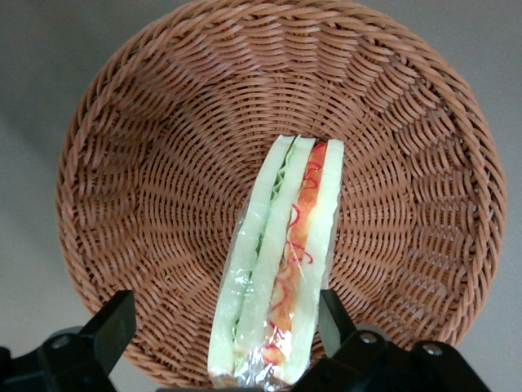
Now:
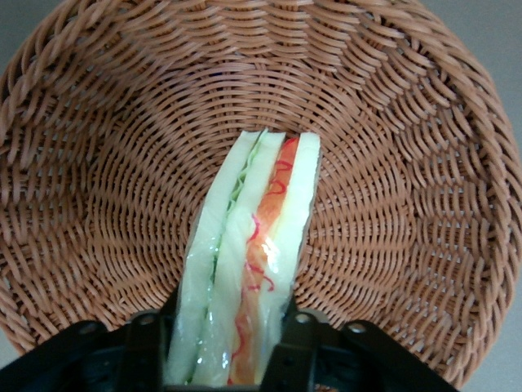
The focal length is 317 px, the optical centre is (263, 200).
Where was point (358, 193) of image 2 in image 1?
[364, 183]
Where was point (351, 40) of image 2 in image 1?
[353, 57]
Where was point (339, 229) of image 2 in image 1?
[348, 214]
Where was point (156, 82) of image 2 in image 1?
[194, 95]
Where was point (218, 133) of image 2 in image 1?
[245, 136]
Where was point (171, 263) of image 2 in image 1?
[207, 245]
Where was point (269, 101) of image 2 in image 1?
[287, 108]
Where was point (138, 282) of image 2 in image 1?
[180, 261]
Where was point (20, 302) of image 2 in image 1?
[92, 274]
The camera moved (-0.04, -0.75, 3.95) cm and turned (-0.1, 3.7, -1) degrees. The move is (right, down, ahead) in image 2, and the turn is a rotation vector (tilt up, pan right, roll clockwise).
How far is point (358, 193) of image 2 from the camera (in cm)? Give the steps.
Match in image 1: (364, 183)
Lens distortion: small
Corrected for the turn = (364, 183) rotated by (0.1, -3.7, 1) degrees = (342, 184)
Shift in x = 342 − 358 = -16 px
Pixels from centre = 342 − 263 = 79 px
Depth = (focal length × move right − pixels from centre × move ahead) ÷ shift = (317 × (-0.04) − 79 × 3.95) ÷ (-16) = (-12.68 − 312.05) ÷ (-16) = -324.73 ÷ (-16) = 20.3 cm
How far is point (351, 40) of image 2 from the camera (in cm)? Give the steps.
Match in image 1: (353, 57)
Lens distortion: small
Corrected for the turn = (353, 57) rotated by (0.1, -3.7, 1) degrees = (334, 60)
Shift in y = 60 − 40 = 20 px
Pixels from centre = 60 − 200 = -140 px
Depth = (focal length × move down − pixels from centre × move ahead) ÷ shift = (317 × (-0.75) − (-140) × 3.95) ÷ 20 = (-237.75 − (-553)) ÷ 20 = 315.25 ÷ 20 = 15.8 cm
